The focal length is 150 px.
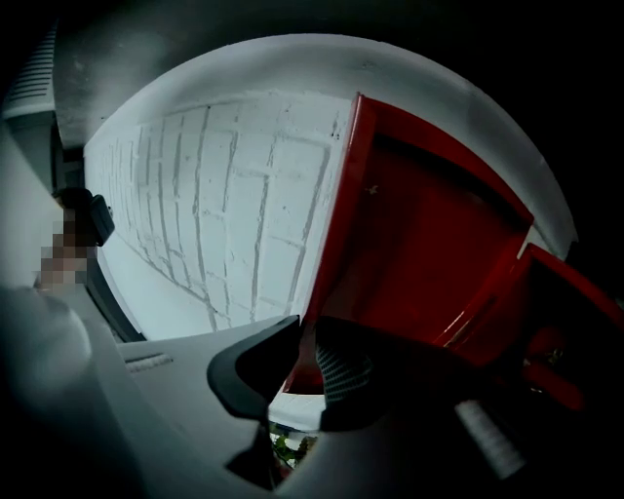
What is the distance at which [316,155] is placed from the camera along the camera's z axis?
141 mm

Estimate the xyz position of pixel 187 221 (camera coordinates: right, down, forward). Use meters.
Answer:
(-0.227, -0.046, 0.217)

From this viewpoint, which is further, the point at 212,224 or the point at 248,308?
the point at 248,308

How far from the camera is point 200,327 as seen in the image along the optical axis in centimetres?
37.7

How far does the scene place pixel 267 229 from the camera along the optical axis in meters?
0.19

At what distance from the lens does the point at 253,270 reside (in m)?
0.22

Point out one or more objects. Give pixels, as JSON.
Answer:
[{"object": "red box lid", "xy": [409, 223]}]

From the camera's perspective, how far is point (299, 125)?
0.430 feet

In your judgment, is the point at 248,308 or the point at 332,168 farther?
the point at 248,308

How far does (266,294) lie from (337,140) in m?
0.24

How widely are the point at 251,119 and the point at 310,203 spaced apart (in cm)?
12.8

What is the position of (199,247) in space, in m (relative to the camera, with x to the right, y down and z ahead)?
(-0.210, -0.001, 0.233)

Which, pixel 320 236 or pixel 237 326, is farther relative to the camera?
pixel 237 326

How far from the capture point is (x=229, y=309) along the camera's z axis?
28.5cm

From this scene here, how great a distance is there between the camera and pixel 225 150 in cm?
15.7

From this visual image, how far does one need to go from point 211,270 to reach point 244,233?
0.13 metres

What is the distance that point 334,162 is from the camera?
141 millimetres

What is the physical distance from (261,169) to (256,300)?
0.708 ft
